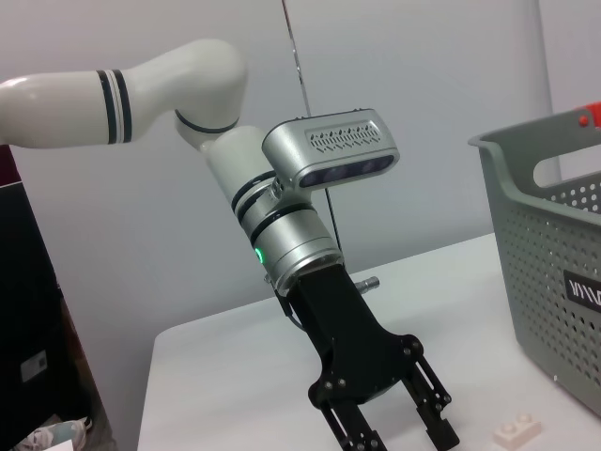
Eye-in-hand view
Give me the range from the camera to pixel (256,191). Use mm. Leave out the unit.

458

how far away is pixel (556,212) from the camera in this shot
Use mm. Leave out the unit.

360

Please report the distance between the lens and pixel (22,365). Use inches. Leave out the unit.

32

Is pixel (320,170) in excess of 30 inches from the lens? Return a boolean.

False

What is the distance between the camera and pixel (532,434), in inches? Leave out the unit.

16

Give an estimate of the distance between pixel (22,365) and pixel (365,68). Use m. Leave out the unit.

0.64

